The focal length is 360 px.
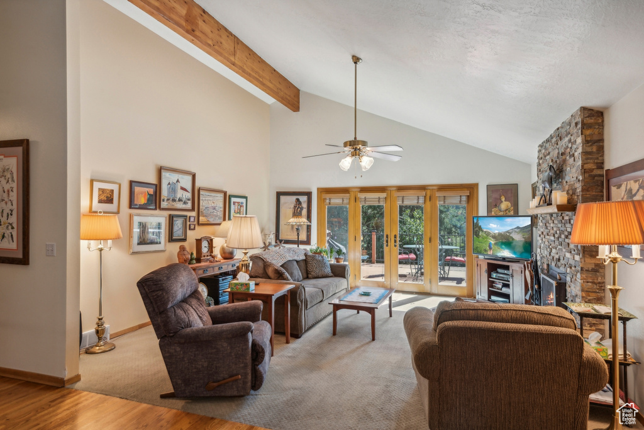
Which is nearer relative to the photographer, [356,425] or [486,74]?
[356,425]

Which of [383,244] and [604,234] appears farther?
[383,244]

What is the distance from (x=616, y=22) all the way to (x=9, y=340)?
4895mm

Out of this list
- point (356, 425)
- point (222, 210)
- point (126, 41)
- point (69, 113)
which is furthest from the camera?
point (222, 210)

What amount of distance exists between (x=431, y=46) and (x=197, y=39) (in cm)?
269

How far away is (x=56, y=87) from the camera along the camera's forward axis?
9.84 ft

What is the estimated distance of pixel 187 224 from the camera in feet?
17.3

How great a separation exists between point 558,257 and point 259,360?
333cm

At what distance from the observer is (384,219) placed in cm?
683

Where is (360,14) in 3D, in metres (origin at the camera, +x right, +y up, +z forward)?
(0.31, 1.59, 2.87)

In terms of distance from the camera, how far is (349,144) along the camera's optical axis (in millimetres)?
4000

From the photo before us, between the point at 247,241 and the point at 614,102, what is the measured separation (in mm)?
3299

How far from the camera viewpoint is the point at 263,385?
297 centimetres

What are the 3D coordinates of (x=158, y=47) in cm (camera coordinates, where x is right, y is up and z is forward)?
(-217, 222, 480)

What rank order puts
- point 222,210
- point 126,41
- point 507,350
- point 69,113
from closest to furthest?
point 507,350 → point 69,113 → point 126,41 → point 222,210

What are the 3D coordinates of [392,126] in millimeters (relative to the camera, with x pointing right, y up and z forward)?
(1288, 1617, 6645)

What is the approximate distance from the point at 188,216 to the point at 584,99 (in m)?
4.81

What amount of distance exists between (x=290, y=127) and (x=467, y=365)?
6070mm

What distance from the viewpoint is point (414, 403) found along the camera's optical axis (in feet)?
8.85

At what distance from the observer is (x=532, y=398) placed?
2043 mm

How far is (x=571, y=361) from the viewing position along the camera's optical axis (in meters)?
1.98

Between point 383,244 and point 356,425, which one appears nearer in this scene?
point 356,425

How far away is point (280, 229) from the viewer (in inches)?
291
